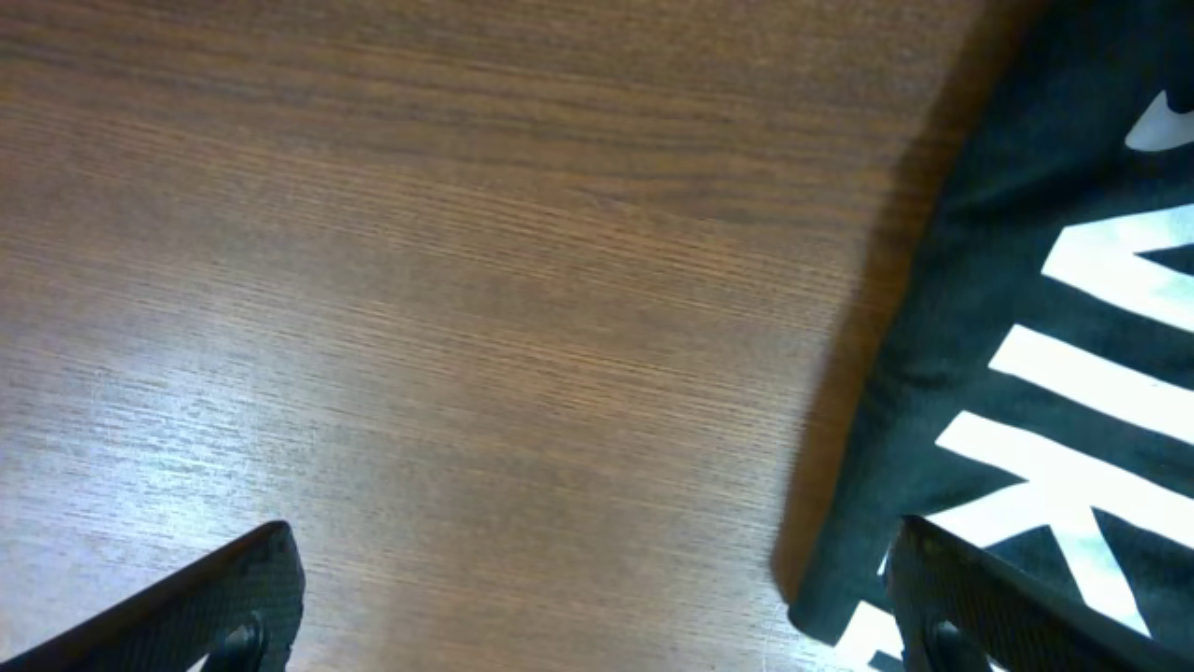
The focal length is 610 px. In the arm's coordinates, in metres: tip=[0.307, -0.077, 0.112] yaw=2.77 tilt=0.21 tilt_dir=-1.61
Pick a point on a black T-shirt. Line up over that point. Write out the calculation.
Black T-shirt: at (1021, 435)
Where the gripper would land: (620, 344)
Offset right in the picture ≈ 0.128 m
Offset up in the picture ≈ -0.019 m
Picture right, in the arm's axes = (cos(yaw), sin(yaw)) = (cos(2.77), sin(2.77)) = (-0.932, 0.363)
Picture up, in the arm's axes = (-sin(yaw), cos(yaw)) = (-0.363, -0.932)
Move = offset right · picture right + offset up · picture up = 0.128 · (-0.932, 0.363) + (-0.019) · (-0.363, -0.932) = (-0.112, 0.064) m
New position = tip + move = (0.307, -0.077) + (-0.112, 0.064) = (0.195, -0.013) m
Length of the move = √((-0.112)² + 0.064²) = 0.129 m
Already lined up (within 0.02 m)? 0.129 ≥ 0.02, so no
